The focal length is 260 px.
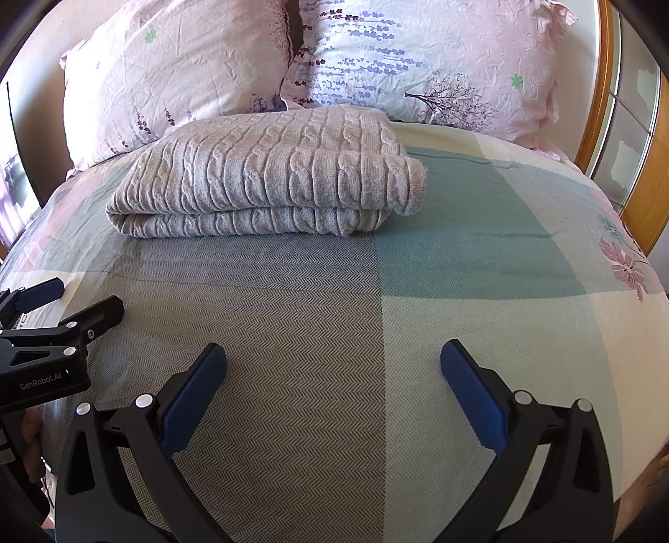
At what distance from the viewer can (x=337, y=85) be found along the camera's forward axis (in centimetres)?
30.0

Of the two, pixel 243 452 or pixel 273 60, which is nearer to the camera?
pixel 243 452

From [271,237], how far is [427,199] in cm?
12.8

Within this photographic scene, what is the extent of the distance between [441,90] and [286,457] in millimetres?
408

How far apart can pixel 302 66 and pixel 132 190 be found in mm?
324

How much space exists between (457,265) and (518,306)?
0.048 metres

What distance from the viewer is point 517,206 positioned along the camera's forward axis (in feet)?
0.637

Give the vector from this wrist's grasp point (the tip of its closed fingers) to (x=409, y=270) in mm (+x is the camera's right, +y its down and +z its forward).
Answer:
(43, -38, 14)

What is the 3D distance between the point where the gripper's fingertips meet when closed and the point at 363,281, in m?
0.037

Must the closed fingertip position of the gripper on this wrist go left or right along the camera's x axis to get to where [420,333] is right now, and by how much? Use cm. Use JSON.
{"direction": "right", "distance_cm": 4.1}

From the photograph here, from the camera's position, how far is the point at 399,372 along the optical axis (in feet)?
0.342

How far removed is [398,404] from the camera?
0.094 meters

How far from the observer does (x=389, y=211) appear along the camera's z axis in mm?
150

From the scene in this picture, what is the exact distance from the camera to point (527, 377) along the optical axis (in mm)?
95

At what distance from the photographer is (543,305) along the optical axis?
12.4cm

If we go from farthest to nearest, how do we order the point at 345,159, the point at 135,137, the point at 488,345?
the point at 135,137
the point at 345,159
the point at 488,345

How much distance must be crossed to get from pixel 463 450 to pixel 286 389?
81mm

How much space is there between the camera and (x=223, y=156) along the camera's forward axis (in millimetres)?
134

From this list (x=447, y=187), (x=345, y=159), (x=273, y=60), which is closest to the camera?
(x=345, y=159)

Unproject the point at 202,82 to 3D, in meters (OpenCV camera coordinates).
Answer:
(-0.192, -0.284, 0.266)

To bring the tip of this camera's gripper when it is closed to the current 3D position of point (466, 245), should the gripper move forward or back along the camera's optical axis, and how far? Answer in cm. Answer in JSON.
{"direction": "forward", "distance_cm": 2.9}

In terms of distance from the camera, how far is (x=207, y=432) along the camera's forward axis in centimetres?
8.4

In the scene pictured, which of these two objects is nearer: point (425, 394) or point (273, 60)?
point (425, 394)

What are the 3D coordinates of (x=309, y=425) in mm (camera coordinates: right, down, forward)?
(-9, 60, 89)

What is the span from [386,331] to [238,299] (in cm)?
7.8

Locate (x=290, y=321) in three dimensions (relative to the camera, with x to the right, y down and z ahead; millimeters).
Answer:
(-20, 23, 122)
